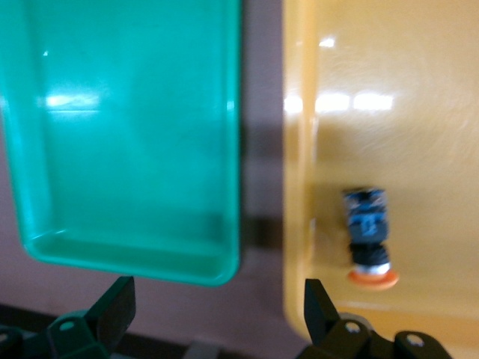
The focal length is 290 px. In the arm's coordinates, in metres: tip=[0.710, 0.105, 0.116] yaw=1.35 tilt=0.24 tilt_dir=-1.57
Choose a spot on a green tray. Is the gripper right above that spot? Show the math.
Green tray: pixel (120, 89)
Spot straight below the gripper: (257, 222)
Error right in the picture ≈ -0.136 m
Error up in the picture ≈ 0.129 m
Picture right, in the arm's axes = (cos(yaw), sin(yaw)) = (cos(1.35), sin(1.35)) = (0.219, 0.976)
Picture up, in the arm's axes = (-sin(yaw), cos(yaw)) = (-0.976, 0.219)
Move = error right × picture right + error up × picture up = -0.136 × (0.219, 0.976) + 0.129 × (-0.976, 0.219) = (-0.156, -0.104) m
New position = tip + move = (0.710, 0.105) + (-0.156, -0.104) = (0.554, 0.001) m
Distance to move = √((-0.156)² + (-0.104)²) = 0.187 m
Lined up (within 0.02 m)? 0.187 ≥ 0.02, so no
